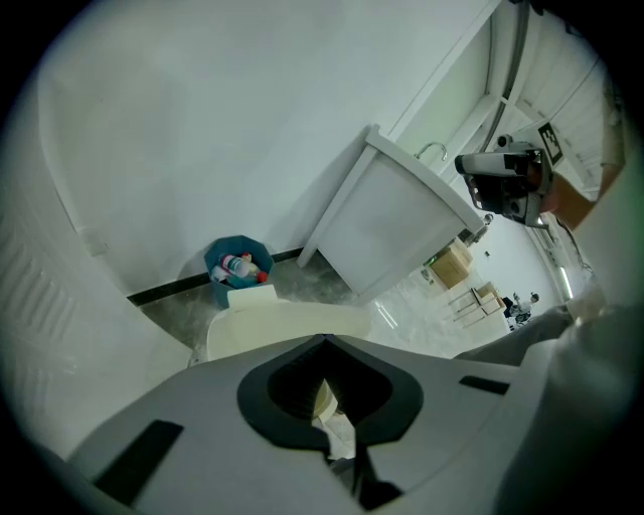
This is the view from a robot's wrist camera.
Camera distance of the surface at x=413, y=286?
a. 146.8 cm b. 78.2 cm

a

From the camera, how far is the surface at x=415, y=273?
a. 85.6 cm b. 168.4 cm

b

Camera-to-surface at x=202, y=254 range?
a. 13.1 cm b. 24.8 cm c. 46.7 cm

c

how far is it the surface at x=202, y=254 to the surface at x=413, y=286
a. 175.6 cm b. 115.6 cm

a

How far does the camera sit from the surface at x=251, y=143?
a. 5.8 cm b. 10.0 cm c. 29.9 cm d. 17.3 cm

c

